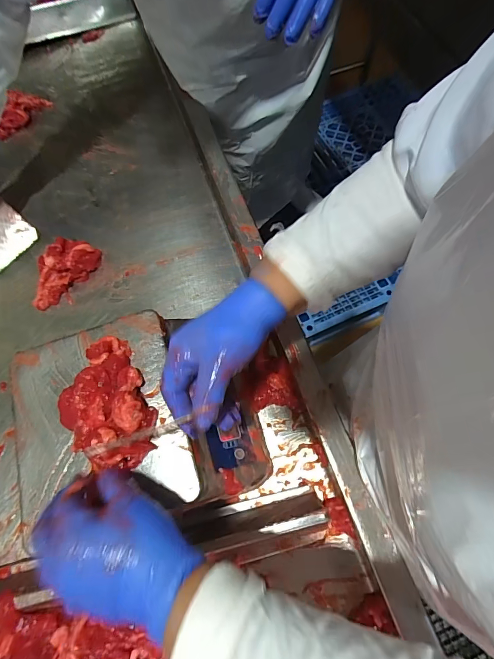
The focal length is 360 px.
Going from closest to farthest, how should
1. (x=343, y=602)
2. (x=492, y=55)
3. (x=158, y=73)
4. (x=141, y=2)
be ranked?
1. (x=492, y=55)
2. (x=343, y=602)
3. (x=141, y=2)
4. (x=158, y=73)

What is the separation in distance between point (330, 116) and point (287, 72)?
0.809 m

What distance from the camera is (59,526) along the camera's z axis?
285 millimetres

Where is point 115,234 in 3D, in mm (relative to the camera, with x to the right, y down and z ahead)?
(-232, -167, 635)

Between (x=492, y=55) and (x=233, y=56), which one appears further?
(x=233, y=56)

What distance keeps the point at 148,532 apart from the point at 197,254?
434 millimetres

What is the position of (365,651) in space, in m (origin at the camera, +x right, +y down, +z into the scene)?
(0.071, 0.193, 0.215)

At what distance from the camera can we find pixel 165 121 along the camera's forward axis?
689 mm

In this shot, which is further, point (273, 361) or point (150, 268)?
point (150, 268)

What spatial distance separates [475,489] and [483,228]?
0.137 m

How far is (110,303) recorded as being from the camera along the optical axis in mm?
586

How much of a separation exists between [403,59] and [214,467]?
5.079 ft

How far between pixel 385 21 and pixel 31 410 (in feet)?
4.829

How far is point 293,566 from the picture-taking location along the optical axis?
1.419 ft

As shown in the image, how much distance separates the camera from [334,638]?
0.221 metres

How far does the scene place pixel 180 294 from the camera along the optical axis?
58.5cm

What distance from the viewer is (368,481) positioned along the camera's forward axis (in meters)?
0.400

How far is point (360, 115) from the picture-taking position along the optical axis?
1422mm

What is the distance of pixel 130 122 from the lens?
2.353ft

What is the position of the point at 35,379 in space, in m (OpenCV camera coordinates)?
(-0.247, 0.058, 0.421)

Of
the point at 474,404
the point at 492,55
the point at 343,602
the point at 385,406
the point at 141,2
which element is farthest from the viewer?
the point at 141,2

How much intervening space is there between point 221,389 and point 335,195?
0.709 ft
